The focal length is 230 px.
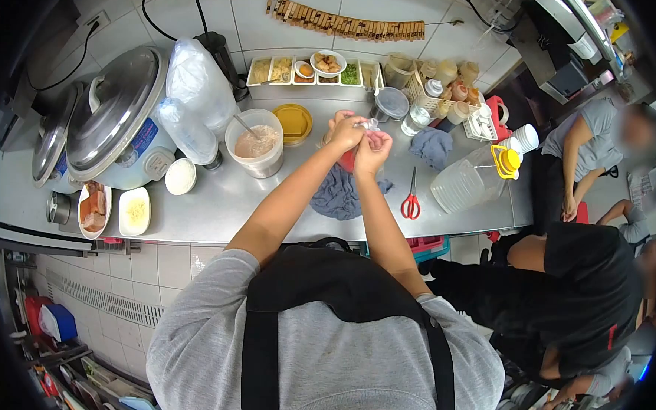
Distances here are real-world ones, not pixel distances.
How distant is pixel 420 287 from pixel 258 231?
0.276m

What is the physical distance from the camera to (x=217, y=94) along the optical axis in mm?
480

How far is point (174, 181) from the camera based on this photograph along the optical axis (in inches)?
21.18

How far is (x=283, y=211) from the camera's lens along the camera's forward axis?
374mm

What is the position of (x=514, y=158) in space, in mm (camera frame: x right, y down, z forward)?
(437, -110, 395)

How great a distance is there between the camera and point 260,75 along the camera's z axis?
0.618 m

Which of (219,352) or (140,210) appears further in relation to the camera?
(140,210)

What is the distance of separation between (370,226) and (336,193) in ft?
0.681

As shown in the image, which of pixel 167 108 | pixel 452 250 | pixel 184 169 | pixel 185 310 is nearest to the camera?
pixel 185 310

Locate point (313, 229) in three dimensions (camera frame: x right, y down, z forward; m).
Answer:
(-0.041, 0.066, 0.625)

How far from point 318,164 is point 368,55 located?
1.652 ft

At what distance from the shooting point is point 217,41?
0.458 metres

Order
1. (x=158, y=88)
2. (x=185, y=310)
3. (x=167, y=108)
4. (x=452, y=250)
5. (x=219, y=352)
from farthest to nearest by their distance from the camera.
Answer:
(x=452, y=250), (x=158, y=88), (x=167, y=108), (x=185, y=310), (x=219, y=352)

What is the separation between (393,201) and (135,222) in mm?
828

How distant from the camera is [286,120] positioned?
660mm

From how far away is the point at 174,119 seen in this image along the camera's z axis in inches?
13.86

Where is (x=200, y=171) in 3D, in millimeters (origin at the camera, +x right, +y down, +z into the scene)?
(-390, -103, 617)

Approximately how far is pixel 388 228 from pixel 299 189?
182 millimetres

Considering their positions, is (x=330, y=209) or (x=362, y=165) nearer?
(x=362, y=165)

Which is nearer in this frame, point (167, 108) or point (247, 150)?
point (167, 108)

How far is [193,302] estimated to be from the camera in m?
0.178

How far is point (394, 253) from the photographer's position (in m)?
0.404

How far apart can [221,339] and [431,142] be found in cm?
76.1
